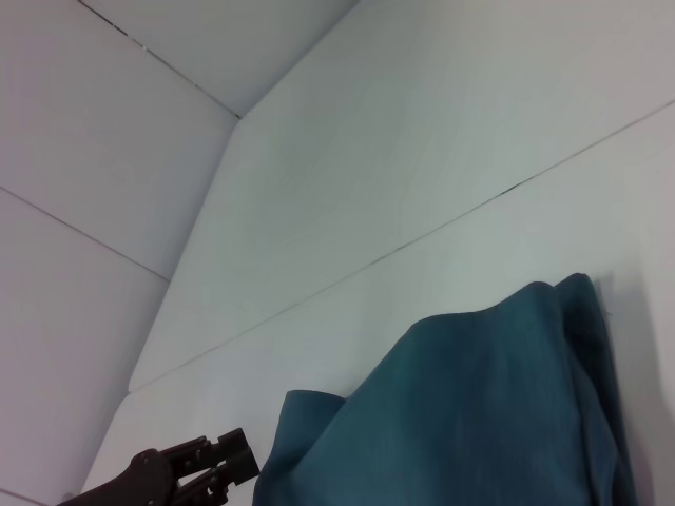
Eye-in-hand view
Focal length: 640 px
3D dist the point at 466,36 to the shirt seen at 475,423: 45.7 centimetres
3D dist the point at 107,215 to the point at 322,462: 81.1 centimetres
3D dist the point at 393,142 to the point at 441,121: 6.9 centimetres
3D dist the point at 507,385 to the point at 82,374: 81.3 centimetres
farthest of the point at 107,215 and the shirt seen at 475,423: the point at 107,215
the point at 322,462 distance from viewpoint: 34.8 centimetres
